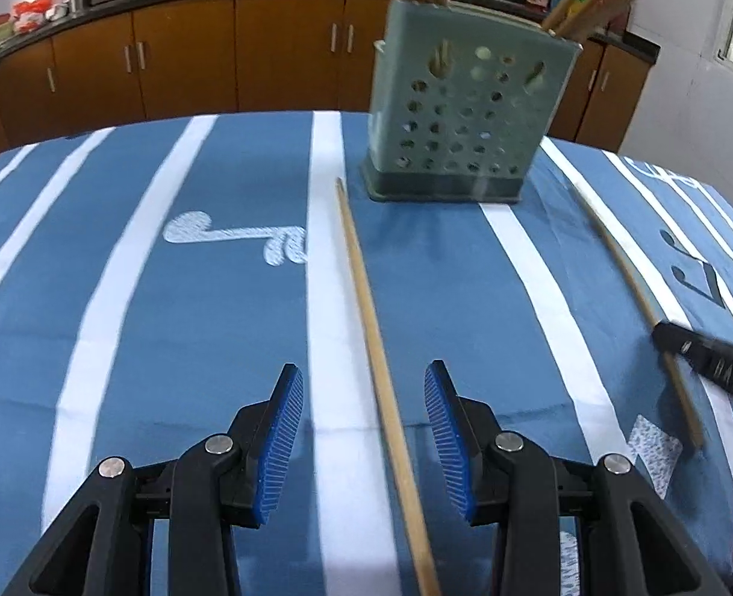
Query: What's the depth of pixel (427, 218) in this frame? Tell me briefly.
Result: Pixel (427, 218) sits about 256 mm away.
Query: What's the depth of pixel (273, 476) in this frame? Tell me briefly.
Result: Pixel (273, 476) sits about 81 mm away.
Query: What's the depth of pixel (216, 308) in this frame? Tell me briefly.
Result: Pixel (216, 308) sits about 187 mm away.
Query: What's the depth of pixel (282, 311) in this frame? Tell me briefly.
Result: Pixel (282, 311) sits about 190 mm away.
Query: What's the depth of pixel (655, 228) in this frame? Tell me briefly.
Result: Pixel (655, 228) sits about 303 mm away.
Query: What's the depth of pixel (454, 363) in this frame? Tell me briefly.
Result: Pixel (454, 363) sits about 181 mm away.
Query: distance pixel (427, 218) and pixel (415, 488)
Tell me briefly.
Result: 180 mm
